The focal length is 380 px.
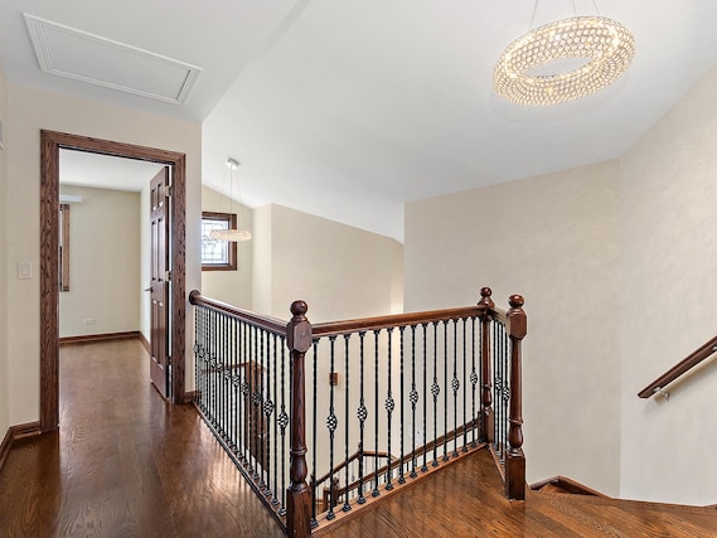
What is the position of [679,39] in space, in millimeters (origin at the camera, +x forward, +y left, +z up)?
(2071, -1781, 1271)

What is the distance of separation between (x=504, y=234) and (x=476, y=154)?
89 cm

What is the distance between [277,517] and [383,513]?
0.48 metres

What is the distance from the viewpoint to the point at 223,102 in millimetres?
3972

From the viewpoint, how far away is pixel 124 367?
427 cm

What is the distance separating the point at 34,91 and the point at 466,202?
3750 millimetres

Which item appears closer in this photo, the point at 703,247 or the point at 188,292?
the point at 703,247

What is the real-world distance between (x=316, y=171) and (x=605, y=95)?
10.4 feet

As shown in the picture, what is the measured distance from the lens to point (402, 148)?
363 centimetres

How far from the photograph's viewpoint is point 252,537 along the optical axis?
1.61 m

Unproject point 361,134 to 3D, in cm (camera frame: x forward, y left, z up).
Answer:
(359, -3, 127)

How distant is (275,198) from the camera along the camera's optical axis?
6.42 metres

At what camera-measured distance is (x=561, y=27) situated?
148 cm

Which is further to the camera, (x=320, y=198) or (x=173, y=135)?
(x=320, y=198)

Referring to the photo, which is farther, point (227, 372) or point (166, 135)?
point (166, 135)

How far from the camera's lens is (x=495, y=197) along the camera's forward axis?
390cm

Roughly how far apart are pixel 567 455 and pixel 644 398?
2.95 ft

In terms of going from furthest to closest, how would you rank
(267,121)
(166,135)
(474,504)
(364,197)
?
1. (364,197)
2. (267,121)
3. (166,135)
4. (474,504)

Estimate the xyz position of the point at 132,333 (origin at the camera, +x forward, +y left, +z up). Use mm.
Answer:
(5979, 3464, -986)

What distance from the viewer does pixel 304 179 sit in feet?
17.1

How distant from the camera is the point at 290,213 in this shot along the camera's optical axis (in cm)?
676

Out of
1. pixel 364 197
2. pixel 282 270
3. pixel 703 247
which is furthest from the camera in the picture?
pixel 282 270

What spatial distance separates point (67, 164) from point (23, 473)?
12.1 feet
